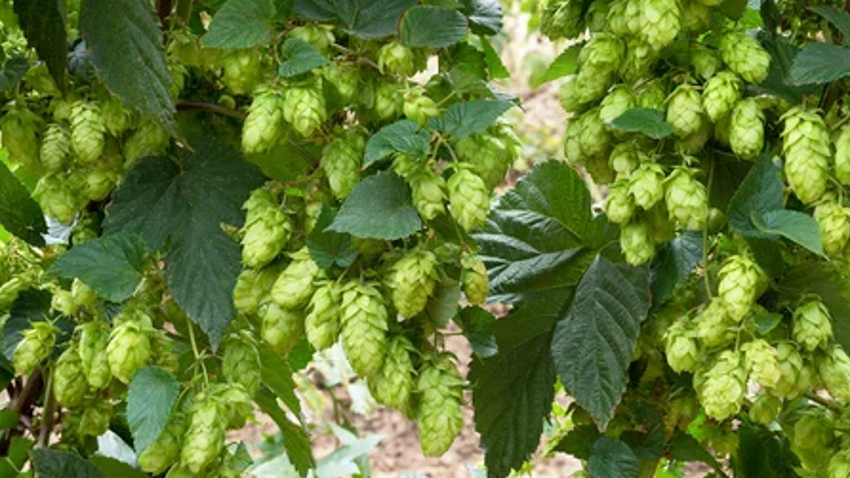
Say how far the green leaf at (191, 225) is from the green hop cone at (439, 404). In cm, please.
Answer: 15.6 centimetres
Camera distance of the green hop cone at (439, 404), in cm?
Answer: 85.6 centimetres
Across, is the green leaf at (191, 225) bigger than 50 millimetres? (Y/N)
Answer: Y
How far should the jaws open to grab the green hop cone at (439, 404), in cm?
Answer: 2.0 centimetres
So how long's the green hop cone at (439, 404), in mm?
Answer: 44 millimetres
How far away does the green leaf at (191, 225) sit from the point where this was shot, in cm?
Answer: 92.4 centimetres
